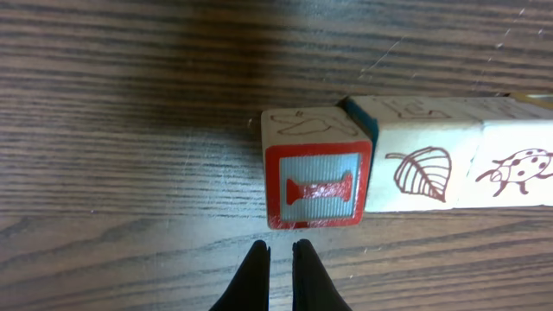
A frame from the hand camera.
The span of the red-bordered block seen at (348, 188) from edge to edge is 0.029 m.
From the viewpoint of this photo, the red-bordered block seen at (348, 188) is 0.082 m away.
